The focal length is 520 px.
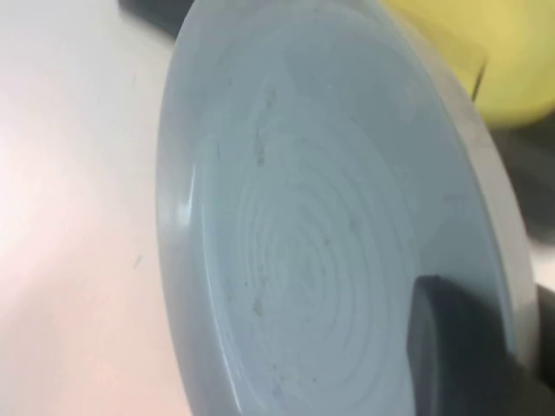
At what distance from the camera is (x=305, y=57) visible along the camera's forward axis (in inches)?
5.66

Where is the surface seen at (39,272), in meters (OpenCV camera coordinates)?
(-0.192, 0.049, 0.439)

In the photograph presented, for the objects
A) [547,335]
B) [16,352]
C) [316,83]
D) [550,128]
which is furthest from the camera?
[16,352]

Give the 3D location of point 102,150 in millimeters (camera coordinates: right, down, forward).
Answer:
(-146, -56, 458)

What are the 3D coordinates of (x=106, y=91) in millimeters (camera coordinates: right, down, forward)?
(-147, -110, 472)

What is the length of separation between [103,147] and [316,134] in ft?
1.15

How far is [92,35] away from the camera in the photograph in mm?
489

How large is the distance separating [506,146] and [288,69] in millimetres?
254

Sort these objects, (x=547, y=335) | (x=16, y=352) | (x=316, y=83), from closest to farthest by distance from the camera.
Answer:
(x=547, y=335) < (x=316, y=83) < (x=16, y=352)

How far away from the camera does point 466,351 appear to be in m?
0.08

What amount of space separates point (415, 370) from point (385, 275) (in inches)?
1.16

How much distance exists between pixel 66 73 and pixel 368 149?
42.4cm

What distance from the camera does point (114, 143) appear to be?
0.46 metres

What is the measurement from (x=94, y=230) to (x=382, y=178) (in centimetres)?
35.5

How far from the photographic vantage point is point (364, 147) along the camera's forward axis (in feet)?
0.45

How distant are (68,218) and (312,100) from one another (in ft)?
1.16

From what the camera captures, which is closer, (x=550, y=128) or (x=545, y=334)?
(x=545, y=334)

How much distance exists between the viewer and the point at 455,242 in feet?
0.36

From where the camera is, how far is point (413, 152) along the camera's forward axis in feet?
0.40

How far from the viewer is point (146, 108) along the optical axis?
462 millimetres

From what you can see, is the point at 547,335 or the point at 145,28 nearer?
the point at 547,335

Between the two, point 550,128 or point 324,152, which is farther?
point 550,128

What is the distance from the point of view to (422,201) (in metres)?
0.12
